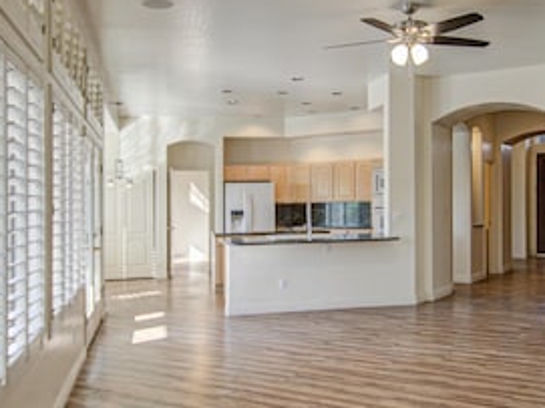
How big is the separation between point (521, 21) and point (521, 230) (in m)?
8.30

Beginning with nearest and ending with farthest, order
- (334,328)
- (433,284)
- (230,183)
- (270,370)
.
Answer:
(270,370)
(334,328)
(433,284)
(230,183)

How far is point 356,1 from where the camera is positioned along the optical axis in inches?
207

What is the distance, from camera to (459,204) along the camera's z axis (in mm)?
10495

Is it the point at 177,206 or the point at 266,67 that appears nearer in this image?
the point at 266,67

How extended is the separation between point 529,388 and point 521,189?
9.19 meters

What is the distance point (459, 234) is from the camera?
411 inches

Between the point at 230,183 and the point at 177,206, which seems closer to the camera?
the point at 230,183

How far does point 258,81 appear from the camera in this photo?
28.5 feet

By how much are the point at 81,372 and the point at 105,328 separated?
1955 millimetres

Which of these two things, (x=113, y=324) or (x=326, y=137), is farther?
(x=326, y=137)

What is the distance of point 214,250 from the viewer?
36.4 feet

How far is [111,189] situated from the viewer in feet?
39.1

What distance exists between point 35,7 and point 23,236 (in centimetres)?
125

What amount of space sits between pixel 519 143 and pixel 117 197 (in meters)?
8.08

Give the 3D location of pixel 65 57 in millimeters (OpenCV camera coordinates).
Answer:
(-1449, -1046, 4514)

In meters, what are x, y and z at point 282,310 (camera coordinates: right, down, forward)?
(0.15, 1.34, 8.28)

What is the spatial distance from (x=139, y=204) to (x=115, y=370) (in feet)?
20.9

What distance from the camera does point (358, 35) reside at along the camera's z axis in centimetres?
636

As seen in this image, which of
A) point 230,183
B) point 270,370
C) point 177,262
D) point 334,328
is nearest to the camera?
point 270,370

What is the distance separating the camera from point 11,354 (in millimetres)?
2881

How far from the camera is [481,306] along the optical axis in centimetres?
826

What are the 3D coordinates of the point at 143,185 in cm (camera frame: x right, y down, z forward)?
(-234, -37, 1186)
